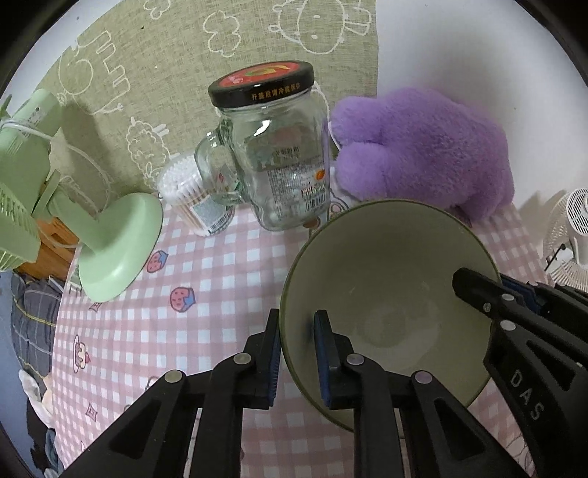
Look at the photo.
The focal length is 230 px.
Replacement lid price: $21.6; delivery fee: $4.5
Input: Depth comparison between the point at <140, 330> and the bowl near <386, 279>: which is farther?
Output: The point at <140, 330>.
Input: Which of the point at <153, 210> and the point at <261, 407> is at the front, depth-wise?
Output: The point at <261, 407>.
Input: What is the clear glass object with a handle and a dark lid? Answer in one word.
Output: Jar
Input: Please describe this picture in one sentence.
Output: A black robotic gripper has its jaws at a round, beige-green container above a pink checked cloth, with a glass jar, a tub of cotton swabs, a purple plush item and green and white fans around it.
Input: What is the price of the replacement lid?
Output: $21.6
Input: 8 cm — is the point at <338, 300> closer than that to the camera? True or false?
Output: False.
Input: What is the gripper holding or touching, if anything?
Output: The gripper is holding a round, greenish-beige object that looks like a bowl or bin.
